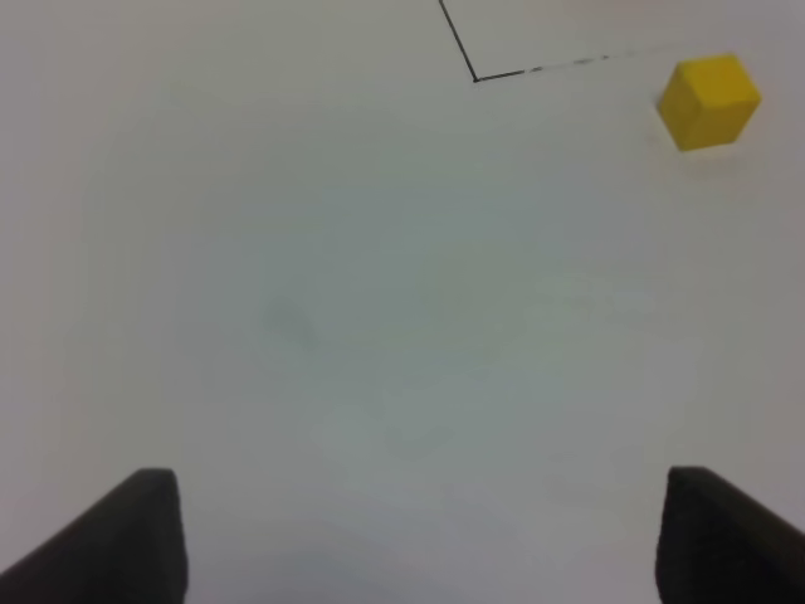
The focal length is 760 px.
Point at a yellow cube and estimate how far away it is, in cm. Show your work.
Pixel: (711, 97)
Opposite edges: (659, 110), (758, 93)
Apparent span = √((758 − 659)² + (110 − 93)²) = 100 px
Real span ≈ 6.0 cm
Depth = focal length × real span ÷ apparent span = 760 × 6.0 ÷ 100 = 45.6 cm
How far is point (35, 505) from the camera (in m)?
0.368
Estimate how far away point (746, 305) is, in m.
0.436
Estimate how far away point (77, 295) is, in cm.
42.8
